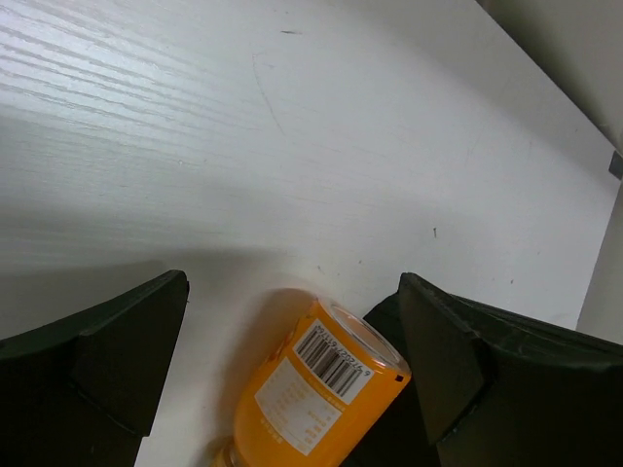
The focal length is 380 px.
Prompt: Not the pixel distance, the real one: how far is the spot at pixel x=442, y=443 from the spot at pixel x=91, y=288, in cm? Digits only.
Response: 13.6

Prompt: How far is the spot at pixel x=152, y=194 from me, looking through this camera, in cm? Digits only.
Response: 15.7

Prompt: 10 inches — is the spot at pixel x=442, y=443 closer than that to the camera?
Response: Yes.

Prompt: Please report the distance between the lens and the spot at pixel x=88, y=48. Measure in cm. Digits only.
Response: 13.1

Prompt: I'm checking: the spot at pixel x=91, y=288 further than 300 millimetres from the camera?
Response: No.

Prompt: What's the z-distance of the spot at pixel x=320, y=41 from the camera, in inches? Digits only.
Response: 7.5

